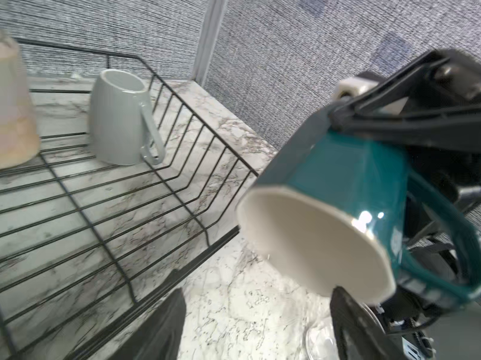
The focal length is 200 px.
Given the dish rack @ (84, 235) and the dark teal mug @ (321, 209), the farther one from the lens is the dish rack.
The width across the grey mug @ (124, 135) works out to 8.1 centimetres.
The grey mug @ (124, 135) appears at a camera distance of 27.4 centimetres.
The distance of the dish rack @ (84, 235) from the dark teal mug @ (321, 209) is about 28.6 centimetres.
